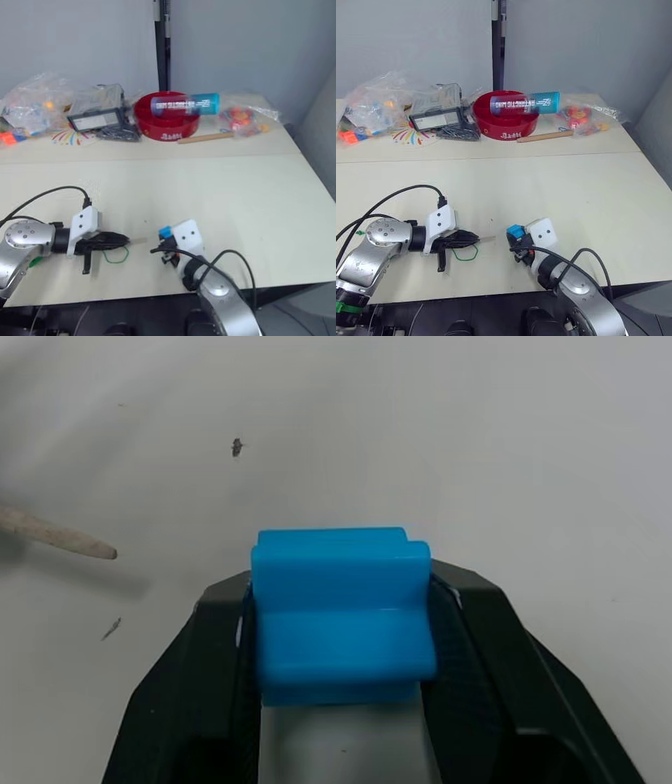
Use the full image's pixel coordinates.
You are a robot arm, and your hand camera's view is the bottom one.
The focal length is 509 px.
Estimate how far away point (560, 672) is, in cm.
6.4
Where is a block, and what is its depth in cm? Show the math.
Location: (342, 613)
Edge pixels: (341, 528), (347, 702)
Apparent size = √((347 − 341)² + (702 − 528)²) = 174 px
True size ≈ 2.9 cm
Depth = focal length × true size ÷ apparent size = 509 × 2.9 ÷ 174 = 8.5 cm
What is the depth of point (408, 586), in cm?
8.3
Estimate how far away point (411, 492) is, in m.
0.115
